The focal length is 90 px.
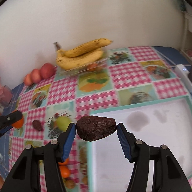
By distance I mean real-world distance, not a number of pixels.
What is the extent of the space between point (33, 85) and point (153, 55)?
0.602m

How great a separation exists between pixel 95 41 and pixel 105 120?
0.878ft

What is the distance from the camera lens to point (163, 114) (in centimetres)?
18.2

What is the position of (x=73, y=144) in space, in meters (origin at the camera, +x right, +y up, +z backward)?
(-0.058, -0.122, -0.202)

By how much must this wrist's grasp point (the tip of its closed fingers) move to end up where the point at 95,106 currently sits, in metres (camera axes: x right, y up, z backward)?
(-0.003, 0.016, -0.116)

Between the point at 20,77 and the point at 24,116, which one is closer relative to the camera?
the point at 24,116

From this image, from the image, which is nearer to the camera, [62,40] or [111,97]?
[111,97]

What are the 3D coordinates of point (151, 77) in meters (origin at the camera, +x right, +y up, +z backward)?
(0.173, 0.058, -0.240)

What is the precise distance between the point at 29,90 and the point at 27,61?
0.569ft

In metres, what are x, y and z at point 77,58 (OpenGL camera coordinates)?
(-0.067, 0.136, -0.303)

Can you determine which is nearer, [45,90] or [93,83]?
[93,83]

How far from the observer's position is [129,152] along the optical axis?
6.3 centimetres

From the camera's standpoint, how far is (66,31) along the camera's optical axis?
1.000 feet

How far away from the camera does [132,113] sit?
20.6cm

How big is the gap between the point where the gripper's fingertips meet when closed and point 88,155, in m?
0.081

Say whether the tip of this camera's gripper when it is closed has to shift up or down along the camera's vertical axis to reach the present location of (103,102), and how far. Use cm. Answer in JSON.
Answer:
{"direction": "up", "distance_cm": 2.6}

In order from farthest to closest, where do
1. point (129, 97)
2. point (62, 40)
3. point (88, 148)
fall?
point (62, 40)
point (129, 97)
point (88, 148)

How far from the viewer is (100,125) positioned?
0.345ft

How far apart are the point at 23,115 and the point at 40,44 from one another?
0.345m

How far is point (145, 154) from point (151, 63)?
342 millimetres

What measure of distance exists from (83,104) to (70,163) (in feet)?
0.545

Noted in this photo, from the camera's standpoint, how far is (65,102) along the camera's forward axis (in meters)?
0.276

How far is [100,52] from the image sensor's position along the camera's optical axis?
288 mm

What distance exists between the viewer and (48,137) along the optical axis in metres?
0.227

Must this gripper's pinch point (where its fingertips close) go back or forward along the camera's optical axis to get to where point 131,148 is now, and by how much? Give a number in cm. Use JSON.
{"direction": "back", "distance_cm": 6.3}

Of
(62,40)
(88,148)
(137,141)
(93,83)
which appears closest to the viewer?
(137,141)

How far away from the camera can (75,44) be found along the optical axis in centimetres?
36.0
